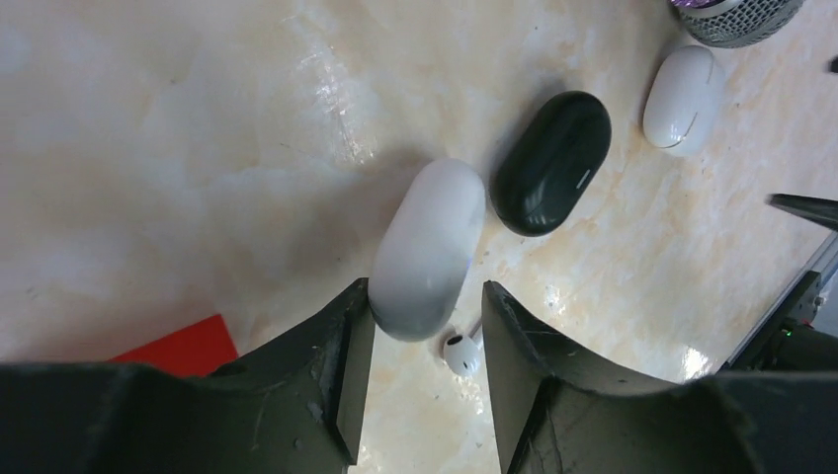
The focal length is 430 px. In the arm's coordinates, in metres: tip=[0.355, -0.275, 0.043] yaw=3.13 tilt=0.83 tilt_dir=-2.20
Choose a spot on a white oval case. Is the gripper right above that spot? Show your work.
White oval case: at (427, 248)
Where the gripper would land: (394, 274)
Error right in the image ≈ -0.011 m, ignoring height (the point only appears right of the landing spot because of the viewpoint)
Error up in the image ≈ 0.021 m
Image right, in the arm's axes = (cos(yaw), sin(yaw)) = (cos(3.13), sin(3.13)) = (-1.000, 0.012)
Image up, in the arm's axes = (-sin(yaw), cos(yaw)) = (-0.012, -1.000)
Move = error right · image right + error up · image up = -0.011 · (-1.000, 0.012) + 0.021 · (-0.012, -1.000) = (0.011, -0.021) m
Target = tip + move = (0.355, -0.275) + (0.011, -0.021) = (0.366, -0.296) m
Length of the move = √(0.011² + (-0.021)²) = 0.024 m
Lined up (within 0.02 m)? 0.024 ≥ 0.02, so no
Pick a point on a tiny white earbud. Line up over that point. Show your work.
Tiny white earbud: at (461, 353)
Where the gripper would land: (394, 274)
Error right in the image ≈ 0.029 m
Error up in the image ≈ -0.039 m
Image right, in the arm's axes = (cos(yaw), sin(yaw)) = (cos(3.13), sin(3.13)) = (-1.000, 0.012)
Image up, in the arm's axes = (-sin(yaw), cos(yaw)) = (-0.012, -1.000)
Move = error right · image right + error up · image up = 0.029 · (-1.000, 0.012) + (-0.039) · (-0.012, -1.000) = (-0.029, 0.039) m
Target = tip + move = (0.355, -0.275) + (-0.029, 0.039) = (0.326, -0.236) m
Length of the move = √((-0.029)² + 0.039²) = 0.049 m
Already lined up (within 0.02 m)? 0.049 ≥ 0.02, so no
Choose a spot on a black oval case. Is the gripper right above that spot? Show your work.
Black oval case: at (551, 163)
Where the gripper would land: (394, 274)
Error right in the image ≈ 0.058 m
Error up in the image ≈ 0.043 m
Image right, in the arm's axes = (cos(yaw), sin(yaw)) = (cos(3.13), sin(3.13)) = (-1.000, 0.012)
Image up, in the arm's axes = (-sin(yaw), cos(yaw)) = (-0.012, -1.000)
Move = error right · image right + error up · image up = 0.058 · (-1.000, 0.012) + 0.043 · (-0.012, -1.000) = (-0.059, -0.042) m
Target = tip + move = (0.355, -0.275) + (-0.059, -0.042) = (0.296, -0.317) m
Length of the move = √((-0.059)² + (-0.042)²) = 0.072 m
Lined up (within 0.02 m)? 0.072 ≥ 0.02, so no
